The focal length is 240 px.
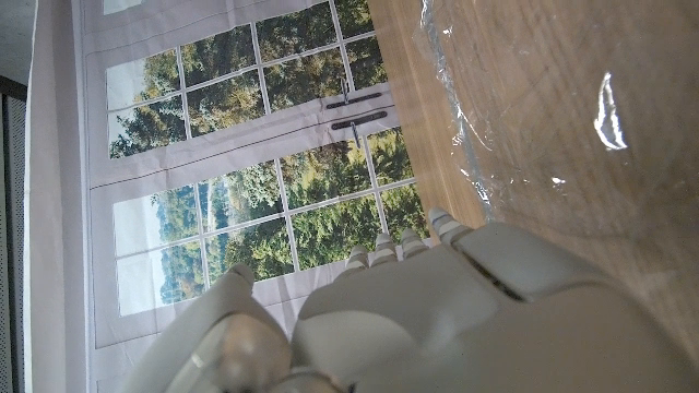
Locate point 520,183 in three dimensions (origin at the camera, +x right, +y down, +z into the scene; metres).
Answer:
(0.131, -0.013, 0.181)

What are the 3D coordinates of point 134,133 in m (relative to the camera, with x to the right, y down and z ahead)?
(-0.506, -0.154, 0.588)

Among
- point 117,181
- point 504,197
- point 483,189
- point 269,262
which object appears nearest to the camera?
point 504,197

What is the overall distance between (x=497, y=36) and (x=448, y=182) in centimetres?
18.2

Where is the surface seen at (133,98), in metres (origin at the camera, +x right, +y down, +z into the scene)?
(-0.521, -0.237, 0.603)

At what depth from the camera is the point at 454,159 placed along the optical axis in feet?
0.94

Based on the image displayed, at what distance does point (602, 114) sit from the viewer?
11.2 centimetres

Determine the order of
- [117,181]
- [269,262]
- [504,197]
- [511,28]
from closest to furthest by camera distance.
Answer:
[511,28] < [504,197] < [269,262] < [117,181]

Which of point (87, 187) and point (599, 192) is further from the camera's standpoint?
point (87, 187)

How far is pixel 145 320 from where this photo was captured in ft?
1.70

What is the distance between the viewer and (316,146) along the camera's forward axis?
0.54m

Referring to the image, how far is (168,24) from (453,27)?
73.5 cm

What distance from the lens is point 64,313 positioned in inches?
21.04

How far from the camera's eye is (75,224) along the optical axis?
0.56 m

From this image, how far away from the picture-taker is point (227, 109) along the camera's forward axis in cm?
57.1

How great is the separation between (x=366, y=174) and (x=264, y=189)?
0.23 meters

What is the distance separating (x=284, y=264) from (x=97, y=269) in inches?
16.78

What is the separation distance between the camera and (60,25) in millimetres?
658

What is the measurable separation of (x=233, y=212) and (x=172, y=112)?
282 mm

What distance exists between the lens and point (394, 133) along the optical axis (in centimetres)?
52.8

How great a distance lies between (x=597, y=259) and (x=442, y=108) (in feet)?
0.67

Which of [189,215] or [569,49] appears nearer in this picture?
[569,49]

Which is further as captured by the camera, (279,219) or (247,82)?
(247,82)
